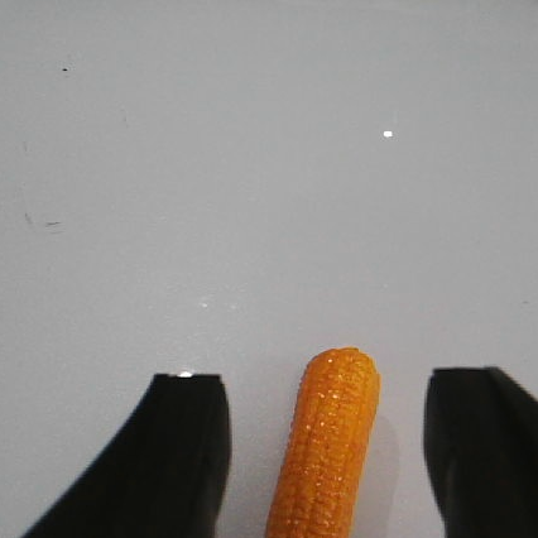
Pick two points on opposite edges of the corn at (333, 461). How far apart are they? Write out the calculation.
Physical span ≈ 3.8 cm
Edges: (287, 452), (361, 467)
Span in pixels = sqrt((361 - 287)^2 + (467 - 452)^2) = 76 px
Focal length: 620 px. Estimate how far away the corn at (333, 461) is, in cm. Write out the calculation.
Distance = focal length * physical span / span in pixels = 620 * 3.8 / 76 = 31.0 cm
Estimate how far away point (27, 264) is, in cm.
45.3
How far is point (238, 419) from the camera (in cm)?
36.8
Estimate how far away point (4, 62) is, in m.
0.644
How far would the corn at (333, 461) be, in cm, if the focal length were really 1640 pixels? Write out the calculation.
Distance = focal length * physical span / span in pixels = 1640 * 3.8 / 76 = 82.0 cm
